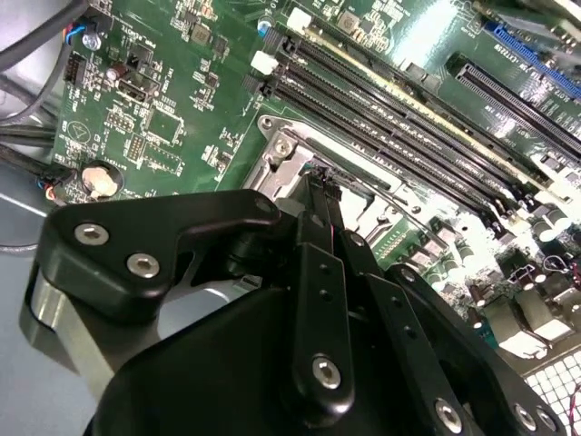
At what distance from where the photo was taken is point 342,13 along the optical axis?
0.481ft

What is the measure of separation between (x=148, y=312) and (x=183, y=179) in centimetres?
14.2

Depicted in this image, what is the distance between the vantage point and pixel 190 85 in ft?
0.563

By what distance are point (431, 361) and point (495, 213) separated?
141 millimetres

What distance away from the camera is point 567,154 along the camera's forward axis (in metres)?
0.164

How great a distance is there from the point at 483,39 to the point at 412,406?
0.149 metres

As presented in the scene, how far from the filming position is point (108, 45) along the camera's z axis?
164mm

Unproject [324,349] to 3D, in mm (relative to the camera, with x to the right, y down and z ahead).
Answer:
(7, 25, 68)

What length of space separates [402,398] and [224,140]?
14.9 cm

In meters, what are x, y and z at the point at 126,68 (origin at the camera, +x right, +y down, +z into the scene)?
(-0.076, -0.068, 0.165)

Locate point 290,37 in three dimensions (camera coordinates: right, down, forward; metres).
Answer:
(0.000, -0.072, 0.143)

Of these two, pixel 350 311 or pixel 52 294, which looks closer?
pixel 52 294

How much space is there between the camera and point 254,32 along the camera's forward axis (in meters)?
0.155

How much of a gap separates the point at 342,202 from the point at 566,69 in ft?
0.358

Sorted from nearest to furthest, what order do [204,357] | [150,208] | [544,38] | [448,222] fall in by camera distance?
[204,357]
[150,208]
[544,38]
[448,222]

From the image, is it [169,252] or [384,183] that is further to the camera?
[384,183]

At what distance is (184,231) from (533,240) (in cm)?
20.5

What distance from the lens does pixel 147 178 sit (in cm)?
20.5

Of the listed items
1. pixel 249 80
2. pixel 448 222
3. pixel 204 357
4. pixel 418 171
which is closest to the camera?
pixel 204 357

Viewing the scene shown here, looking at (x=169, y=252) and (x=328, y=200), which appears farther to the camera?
(x=328, y=200)

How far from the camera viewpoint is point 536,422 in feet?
0.252

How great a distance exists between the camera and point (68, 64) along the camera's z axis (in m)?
0.165

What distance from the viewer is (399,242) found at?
21.4cm
